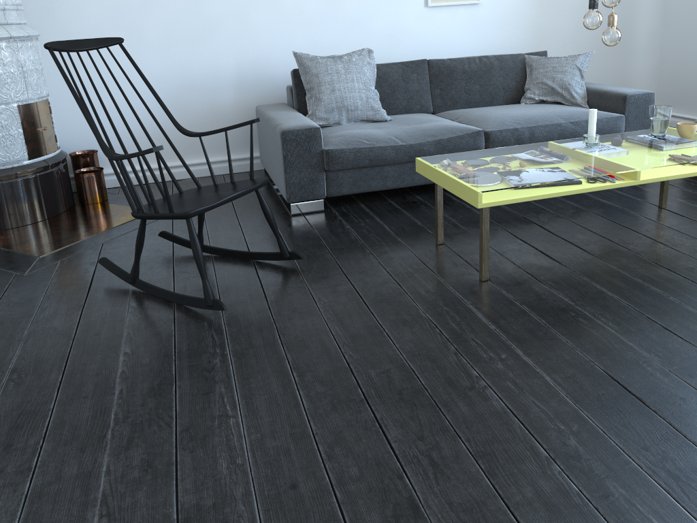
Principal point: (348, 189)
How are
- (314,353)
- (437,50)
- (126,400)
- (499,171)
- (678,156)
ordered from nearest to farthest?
(126,400), (314,353), (437,50), (678,156), (499,171)

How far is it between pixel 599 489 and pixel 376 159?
7.09ft

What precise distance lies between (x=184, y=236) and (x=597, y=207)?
2160 mm

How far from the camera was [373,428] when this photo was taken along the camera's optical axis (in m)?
1.58

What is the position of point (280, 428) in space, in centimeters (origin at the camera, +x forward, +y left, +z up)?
(159, 18, -63)

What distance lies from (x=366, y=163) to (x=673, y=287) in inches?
63.4

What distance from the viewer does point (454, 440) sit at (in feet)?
4.96

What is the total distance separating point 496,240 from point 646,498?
1.54m

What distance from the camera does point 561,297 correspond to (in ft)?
7.26

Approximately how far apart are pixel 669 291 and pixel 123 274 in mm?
2148

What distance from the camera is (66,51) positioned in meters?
2.48

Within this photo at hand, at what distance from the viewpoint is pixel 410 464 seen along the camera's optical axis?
1438 millimetres

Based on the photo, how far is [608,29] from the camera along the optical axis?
96.8 inches

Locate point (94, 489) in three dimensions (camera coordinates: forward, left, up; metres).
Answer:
(1.42, 0.60, -0.71)

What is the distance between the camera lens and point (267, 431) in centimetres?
158

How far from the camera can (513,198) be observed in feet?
7.31

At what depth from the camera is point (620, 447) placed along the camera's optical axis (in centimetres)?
146

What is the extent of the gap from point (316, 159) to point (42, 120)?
1.62 m

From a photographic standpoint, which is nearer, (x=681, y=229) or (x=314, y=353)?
(x=314, y=353)

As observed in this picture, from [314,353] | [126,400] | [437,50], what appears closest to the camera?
[126,400]

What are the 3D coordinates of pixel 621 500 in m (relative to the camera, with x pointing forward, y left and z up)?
(1.30, -0.59, -0.67)

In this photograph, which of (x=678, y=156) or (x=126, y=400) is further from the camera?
(x=678, y=156)

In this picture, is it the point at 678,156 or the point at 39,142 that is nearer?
the point at 39,142
